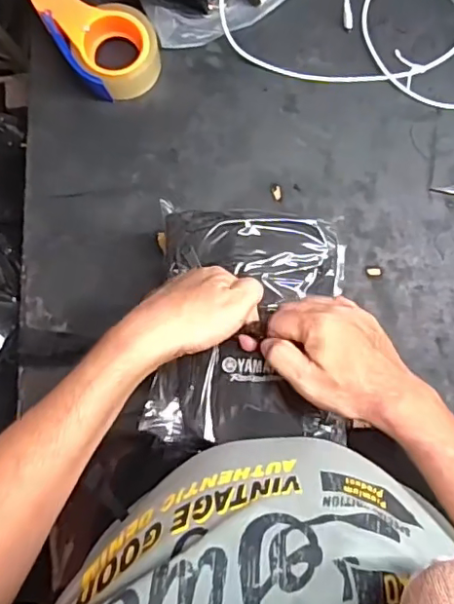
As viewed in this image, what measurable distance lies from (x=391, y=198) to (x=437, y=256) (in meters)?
0.092

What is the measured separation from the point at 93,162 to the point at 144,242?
0.383ft

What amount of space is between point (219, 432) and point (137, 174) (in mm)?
333

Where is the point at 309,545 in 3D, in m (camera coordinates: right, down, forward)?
(0.045, 0.128, 0.302)

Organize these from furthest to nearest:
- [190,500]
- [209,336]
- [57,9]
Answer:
[57,9]
[209,336]
[190,500]

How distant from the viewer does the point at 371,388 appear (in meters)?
0.433

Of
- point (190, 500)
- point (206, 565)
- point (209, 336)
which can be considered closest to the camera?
point (206, 565)

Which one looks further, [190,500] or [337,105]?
[337,105]

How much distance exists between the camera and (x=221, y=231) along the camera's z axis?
53.7 cm

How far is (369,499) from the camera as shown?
1.171 feet

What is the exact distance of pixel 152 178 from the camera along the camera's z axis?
2.189 feet

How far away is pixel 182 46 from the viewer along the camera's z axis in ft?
2.200

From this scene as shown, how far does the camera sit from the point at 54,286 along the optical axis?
0.662 m

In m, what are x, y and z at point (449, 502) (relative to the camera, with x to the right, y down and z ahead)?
(0.165, 0.146, 0.408)

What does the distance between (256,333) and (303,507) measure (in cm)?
19.6

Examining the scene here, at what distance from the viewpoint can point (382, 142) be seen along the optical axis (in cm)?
66.2

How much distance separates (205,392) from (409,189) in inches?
14.29

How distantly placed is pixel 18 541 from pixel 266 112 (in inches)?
20.63

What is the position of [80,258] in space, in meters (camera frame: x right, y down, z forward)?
(-0.174, -0.055, 0.664)

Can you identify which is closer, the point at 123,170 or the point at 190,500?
the point at 190,500

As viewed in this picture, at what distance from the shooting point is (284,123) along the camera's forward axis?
66.7 cm

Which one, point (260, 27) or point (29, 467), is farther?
point (260, 27)

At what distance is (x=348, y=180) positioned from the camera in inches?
25.98
